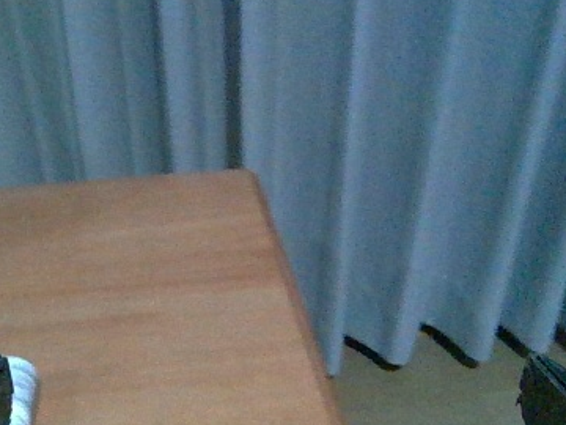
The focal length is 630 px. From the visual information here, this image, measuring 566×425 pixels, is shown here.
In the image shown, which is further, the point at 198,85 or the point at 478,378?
the point at 478,378

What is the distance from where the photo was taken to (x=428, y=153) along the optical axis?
2.848ft

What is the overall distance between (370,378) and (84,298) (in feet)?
2.42

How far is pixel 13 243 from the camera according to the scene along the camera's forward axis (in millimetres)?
506

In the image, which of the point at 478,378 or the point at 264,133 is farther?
the point at 478,378

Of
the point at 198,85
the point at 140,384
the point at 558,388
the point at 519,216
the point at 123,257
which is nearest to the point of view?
the point at 558,388

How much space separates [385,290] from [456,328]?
0.589ft

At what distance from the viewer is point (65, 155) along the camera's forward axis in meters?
0.78

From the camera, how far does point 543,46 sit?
2.751ft

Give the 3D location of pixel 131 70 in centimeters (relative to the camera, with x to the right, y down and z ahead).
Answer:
(-18.3, -17.1, 74.5)

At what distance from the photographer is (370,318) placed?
1.06 m

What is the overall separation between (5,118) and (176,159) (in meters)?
0.21

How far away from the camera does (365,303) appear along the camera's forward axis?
103.7 cm

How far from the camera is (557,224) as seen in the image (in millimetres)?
1000

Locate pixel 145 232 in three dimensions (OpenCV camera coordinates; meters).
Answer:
(-0.118, 0.017, 0.527)

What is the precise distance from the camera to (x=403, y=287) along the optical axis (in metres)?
0.99

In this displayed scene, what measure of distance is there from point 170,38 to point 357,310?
1.808 ft

